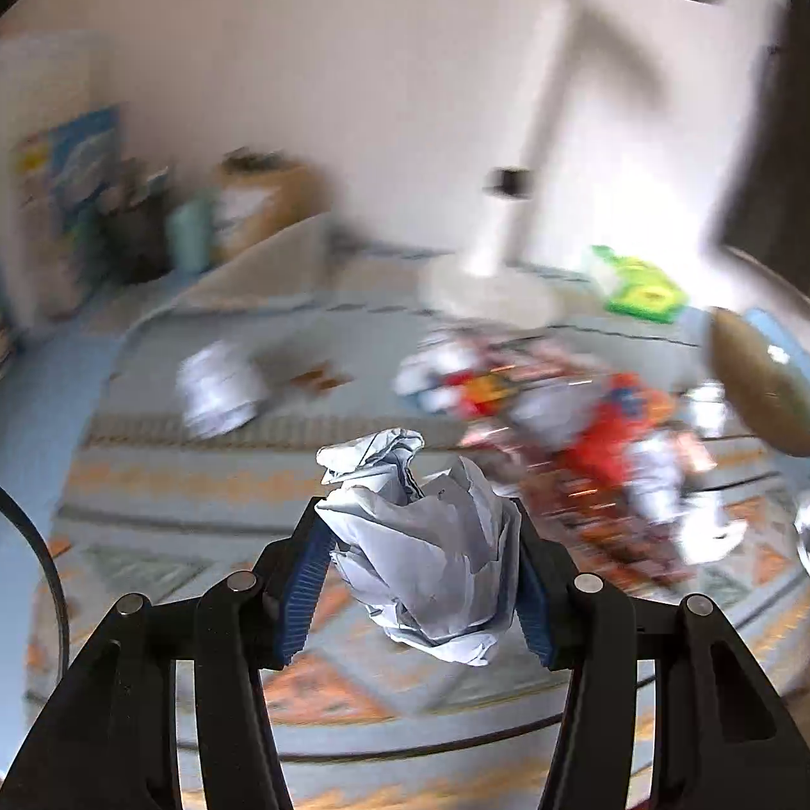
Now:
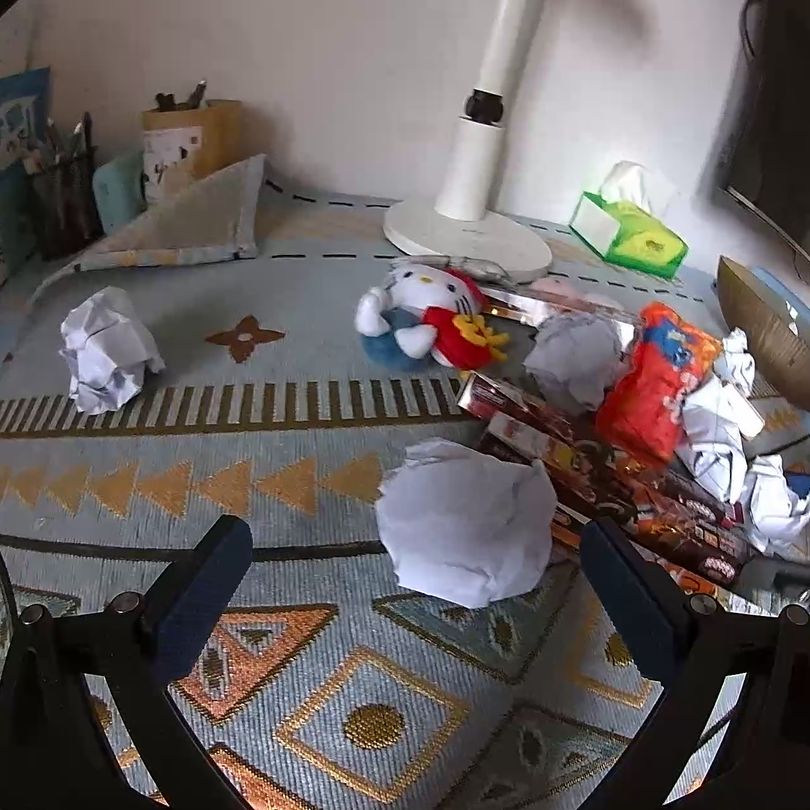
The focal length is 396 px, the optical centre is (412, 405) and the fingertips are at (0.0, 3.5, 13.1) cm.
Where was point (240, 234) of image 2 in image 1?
[308, 286]
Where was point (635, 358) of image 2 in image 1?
[601, 412]
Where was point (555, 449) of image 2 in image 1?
[535, 475]
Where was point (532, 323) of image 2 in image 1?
[530, 380]
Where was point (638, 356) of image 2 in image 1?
[603, 412]
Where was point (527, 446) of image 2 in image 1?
[515, 472]
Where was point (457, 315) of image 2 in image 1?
[476, 378]
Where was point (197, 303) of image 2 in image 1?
[276, 346]
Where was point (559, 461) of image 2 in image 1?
[537, 482]
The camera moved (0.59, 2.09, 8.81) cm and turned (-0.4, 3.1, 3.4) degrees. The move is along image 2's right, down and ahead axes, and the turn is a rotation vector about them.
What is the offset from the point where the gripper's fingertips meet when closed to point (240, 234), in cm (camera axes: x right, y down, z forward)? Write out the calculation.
Same point in image 1: (308, 286)
Lens distortion: too large to triangulate
Depth: about 26.1 cm
Right of the camera: about -13.1 cm
Down from the camera: about -13.1 cm
Offset = (right, down, depth) - fingertips = (-13.1, -13.1, 26.1) - (0.0, 3.5, 13.1) = (-13.1, -16.6, 13.0) cm
Between the fingers? no
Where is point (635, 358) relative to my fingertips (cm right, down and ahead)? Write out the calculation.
Same point in image 1: (601, 412)
Lens distortion: too large to triangulate
Depth: about 18.6 cm
Right of the camera: about 11.9 cm
Down from the camera: about -2.5 cm
Offset = (right, down, depth) - fingertips = (11.9, -2.5, 18.6) - (0.0, 3.5, 13.1) = (11.9, -6.0, 5.5) cm
Between the fingers? no
